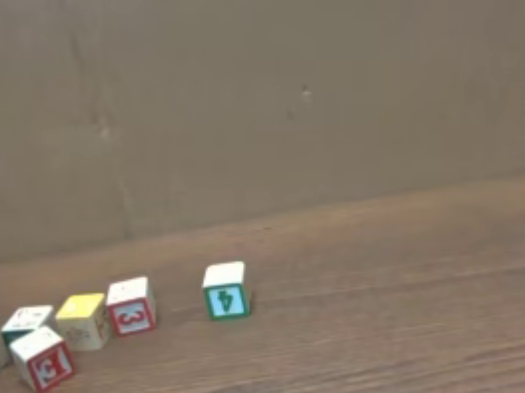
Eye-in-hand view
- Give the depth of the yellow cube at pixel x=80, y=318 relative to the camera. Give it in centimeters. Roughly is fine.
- roughly 47 cm
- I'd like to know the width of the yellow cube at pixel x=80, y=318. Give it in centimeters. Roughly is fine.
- roughly 4 cm
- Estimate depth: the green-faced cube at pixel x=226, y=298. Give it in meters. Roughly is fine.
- roughly 0.48 m
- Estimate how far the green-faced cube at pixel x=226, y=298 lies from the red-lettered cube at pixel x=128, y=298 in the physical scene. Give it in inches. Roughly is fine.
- roughly 3 in
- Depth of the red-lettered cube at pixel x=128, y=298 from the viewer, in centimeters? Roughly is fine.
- roughly 48 cm
